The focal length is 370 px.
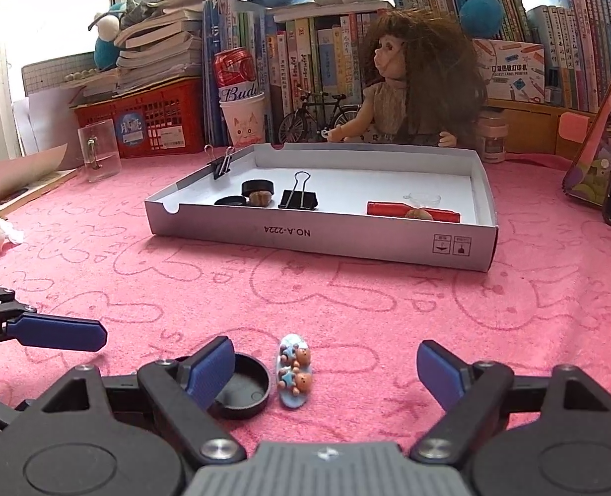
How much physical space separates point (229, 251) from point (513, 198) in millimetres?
301

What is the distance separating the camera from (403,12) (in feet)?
1.346

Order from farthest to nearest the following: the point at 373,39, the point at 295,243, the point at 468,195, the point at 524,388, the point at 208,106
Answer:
the point at 208,106, the point at 373,39, the point at 468,195, the point at 295,243, the point at 524,388

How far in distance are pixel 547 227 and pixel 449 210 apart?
9.9 centimetres

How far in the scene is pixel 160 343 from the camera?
204 millimetres

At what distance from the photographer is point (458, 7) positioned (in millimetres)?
487

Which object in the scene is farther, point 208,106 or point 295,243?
point 208,106

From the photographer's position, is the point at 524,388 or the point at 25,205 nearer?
the point at 524,388

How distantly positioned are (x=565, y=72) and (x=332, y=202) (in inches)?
17.40

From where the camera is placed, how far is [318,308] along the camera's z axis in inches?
8.84

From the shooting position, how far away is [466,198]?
35.9 centimetres

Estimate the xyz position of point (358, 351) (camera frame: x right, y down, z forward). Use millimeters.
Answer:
(27, 55, 189)

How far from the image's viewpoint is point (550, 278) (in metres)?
0.223

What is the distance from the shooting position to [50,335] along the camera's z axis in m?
0.163

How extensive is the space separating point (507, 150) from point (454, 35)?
20.4 centimetres

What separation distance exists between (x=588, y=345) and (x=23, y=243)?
56.6 cm

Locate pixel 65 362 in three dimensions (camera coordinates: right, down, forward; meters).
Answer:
(-0.152, 0.071, 0.190)

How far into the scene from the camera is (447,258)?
0.803 feet

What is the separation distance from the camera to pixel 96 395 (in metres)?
0.071

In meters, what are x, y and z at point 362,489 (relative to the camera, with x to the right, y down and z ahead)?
(0.007, 0.033, 0.043)

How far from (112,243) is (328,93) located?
452mm

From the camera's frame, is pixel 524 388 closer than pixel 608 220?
Yes

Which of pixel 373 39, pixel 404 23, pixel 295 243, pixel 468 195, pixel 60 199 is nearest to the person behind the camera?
pixel 295 243
